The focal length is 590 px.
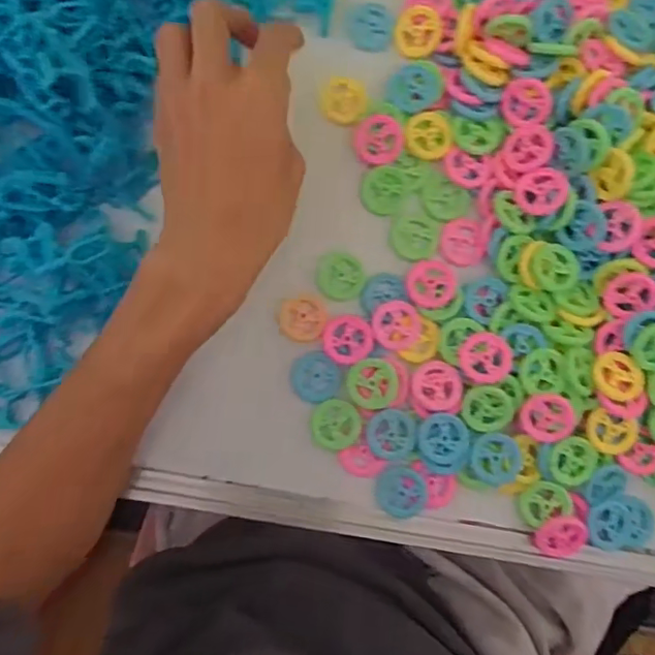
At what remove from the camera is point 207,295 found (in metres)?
0.275

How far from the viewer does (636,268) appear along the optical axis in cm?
34.4

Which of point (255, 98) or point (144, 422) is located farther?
point (144, 422)

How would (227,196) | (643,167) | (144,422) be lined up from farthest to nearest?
(643,167) → (144,422) → (227,196)

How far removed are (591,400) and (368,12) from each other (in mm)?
276

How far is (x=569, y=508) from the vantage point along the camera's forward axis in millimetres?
355

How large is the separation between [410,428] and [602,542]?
13.7 cm

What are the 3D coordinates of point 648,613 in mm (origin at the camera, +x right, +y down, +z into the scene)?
(427, 380, 786)

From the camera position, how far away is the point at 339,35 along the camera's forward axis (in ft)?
1.233

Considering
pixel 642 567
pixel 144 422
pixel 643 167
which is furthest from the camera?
pixel 642 567

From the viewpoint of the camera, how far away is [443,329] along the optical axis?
0.359 m

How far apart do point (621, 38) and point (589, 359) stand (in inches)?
7.95

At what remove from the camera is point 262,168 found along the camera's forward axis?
0.277 meters

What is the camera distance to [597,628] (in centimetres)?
51.2

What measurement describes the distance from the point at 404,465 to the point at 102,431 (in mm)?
171

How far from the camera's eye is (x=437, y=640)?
0.442 meters

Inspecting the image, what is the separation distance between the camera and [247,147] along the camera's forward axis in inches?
10.67

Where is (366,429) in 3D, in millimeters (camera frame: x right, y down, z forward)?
(23, 60, 351)

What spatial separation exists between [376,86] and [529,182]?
4.64 inches

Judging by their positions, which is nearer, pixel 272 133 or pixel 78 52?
pixel 272 133

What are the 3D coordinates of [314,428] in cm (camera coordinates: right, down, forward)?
(-0.8, 6.0, 35.1)

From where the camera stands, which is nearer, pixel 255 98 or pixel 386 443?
pixel 255 98
